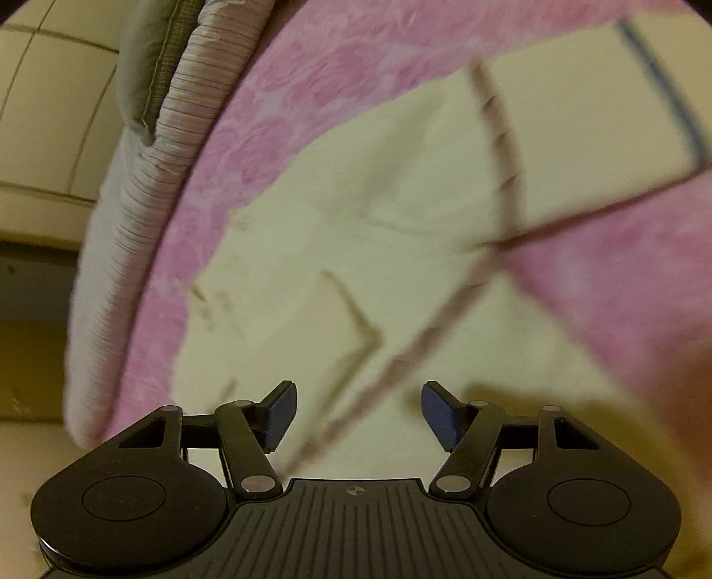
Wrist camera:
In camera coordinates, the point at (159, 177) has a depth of 0.475 metres.
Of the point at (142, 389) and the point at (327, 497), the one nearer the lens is the point at (327, 497).
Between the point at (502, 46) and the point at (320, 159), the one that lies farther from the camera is the point at (320, 159).
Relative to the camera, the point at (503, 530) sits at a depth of 0.041 metres.
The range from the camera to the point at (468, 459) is 0.064 metres.
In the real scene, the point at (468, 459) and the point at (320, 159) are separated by 0.284 metres, point to point.
